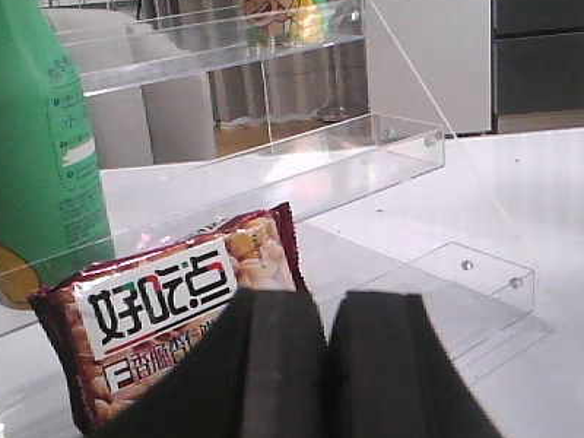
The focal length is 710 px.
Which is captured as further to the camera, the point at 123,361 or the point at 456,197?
the point at 456,197

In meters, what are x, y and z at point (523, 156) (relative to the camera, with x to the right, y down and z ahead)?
(0.274, -0.073, 0.834)

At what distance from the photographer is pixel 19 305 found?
37.7 cm

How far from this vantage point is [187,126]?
5.460 feet

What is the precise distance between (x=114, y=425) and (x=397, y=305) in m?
0.047

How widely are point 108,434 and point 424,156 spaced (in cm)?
47.1

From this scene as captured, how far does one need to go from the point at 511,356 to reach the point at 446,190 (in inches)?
12.57

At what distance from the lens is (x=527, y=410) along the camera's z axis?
417 millimetres

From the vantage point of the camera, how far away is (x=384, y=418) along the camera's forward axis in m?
0.082

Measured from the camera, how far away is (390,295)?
113 mm

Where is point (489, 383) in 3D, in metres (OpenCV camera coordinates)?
(0.123, 0.102, 0.446)

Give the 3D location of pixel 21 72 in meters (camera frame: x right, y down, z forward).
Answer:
(-0.127, -0.069, 0.342)

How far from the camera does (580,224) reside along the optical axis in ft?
2.119

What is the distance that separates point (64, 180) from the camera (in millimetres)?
363

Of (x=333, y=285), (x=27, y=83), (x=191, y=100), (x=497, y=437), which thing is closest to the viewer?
(x=497, y=437)

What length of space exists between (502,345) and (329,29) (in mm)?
255

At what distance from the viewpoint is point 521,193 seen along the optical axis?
2.395 ft

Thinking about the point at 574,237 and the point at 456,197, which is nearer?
the point at 574,237

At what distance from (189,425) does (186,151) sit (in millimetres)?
1628

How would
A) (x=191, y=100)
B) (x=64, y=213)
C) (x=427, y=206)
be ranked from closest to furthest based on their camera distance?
1. (x=64, y=213)
2. (x=427, y=206)
3. (x=191, y=100)

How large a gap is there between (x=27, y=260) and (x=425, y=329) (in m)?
0.304

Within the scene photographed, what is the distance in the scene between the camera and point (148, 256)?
0.363 metres

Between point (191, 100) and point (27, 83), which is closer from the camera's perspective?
point (27, 83)
